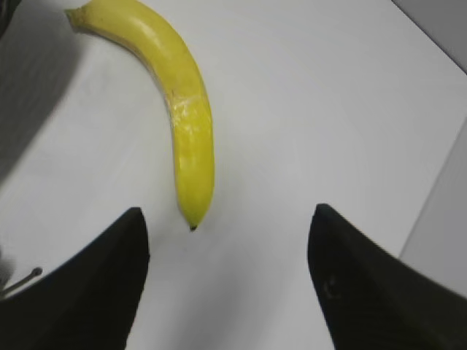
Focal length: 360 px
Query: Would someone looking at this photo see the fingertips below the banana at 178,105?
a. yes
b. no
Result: a
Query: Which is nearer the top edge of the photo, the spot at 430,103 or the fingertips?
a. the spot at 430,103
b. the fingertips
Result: a
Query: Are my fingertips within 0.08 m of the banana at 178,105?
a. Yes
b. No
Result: b
